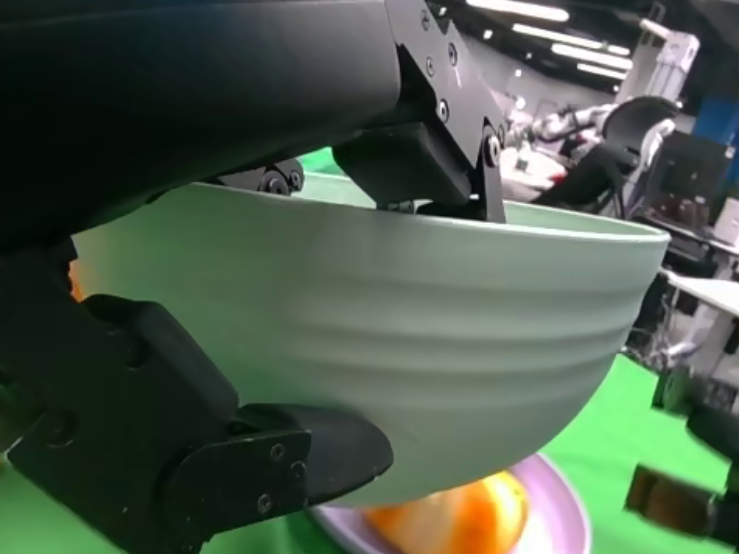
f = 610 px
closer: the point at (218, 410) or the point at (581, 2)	the point at (218, 410)
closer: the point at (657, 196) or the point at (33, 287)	the point at (33, 287)
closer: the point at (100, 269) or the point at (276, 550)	the point at (100, 269)
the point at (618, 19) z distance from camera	464.4 centimetres
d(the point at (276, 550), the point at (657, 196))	321.5 centimetres
